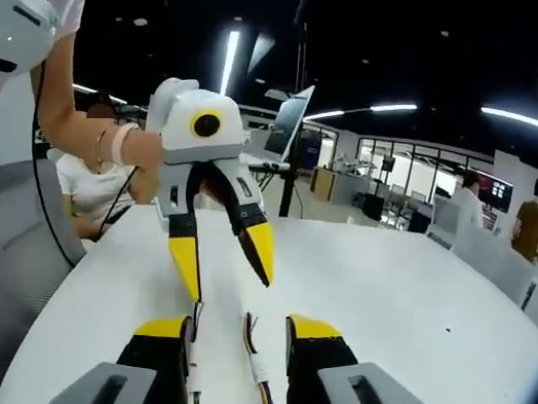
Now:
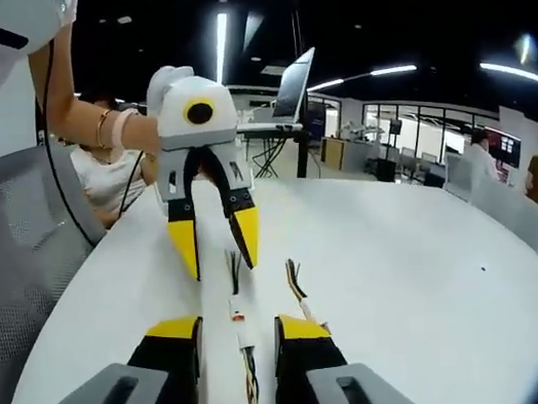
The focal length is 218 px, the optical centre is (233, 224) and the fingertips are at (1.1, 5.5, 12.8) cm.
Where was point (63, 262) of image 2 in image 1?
[42, 280]
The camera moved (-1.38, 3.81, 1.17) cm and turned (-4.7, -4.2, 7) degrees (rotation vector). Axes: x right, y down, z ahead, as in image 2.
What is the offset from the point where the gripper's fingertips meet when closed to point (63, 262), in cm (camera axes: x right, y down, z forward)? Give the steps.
In image 1: (42, 280)
Lens distortion: too large to triangulate
Depth by eye ≈ 20.8 cm
Right of the camera ≈ -21.3 cm
Down from the camera ≈ 4.8 cm
Offset = (right, down, depth) − fingertips = (-21.3, 4.8, 20.8) − (1.1, 5.5, 12.8) = (-22.4, -0.7, 8.0) cm
Would closing now pinch that exact spot? no
